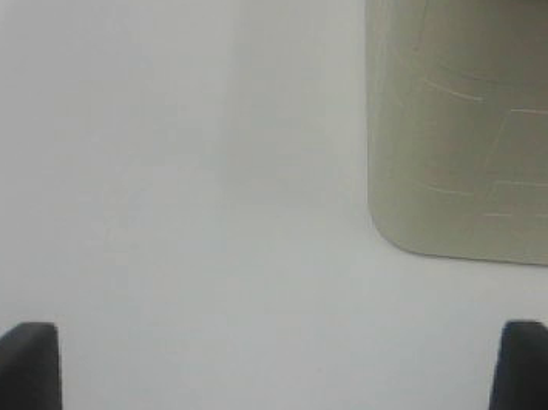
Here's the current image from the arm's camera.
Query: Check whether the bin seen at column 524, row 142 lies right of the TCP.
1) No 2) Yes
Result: 2
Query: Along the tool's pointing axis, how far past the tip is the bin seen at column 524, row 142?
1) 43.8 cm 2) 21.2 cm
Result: 2
